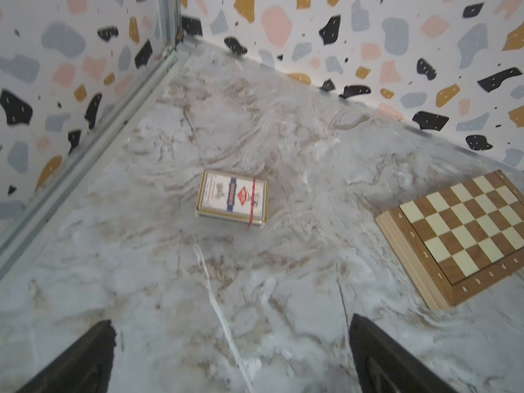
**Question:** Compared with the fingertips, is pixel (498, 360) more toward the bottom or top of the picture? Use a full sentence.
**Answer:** Pixel (498, 360) is nearer the bottom of the picture than the fingertips.

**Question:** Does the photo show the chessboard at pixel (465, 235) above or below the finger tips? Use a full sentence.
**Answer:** The chessboard at pixel (465, 235) appears above the finger tips in the photo.

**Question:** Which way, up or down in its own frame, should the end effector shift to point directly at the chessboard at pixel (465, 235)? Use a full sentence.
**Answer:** In the gripper frame, pointing straight at the chessboard at pixel (465, 235) requires the gripper to move down.

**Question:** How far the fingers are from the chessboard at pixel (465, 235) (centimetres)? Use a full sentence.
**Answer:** Right now, the chessboard at pixel (465, 235) is 38.3 cm from the gripper tips.

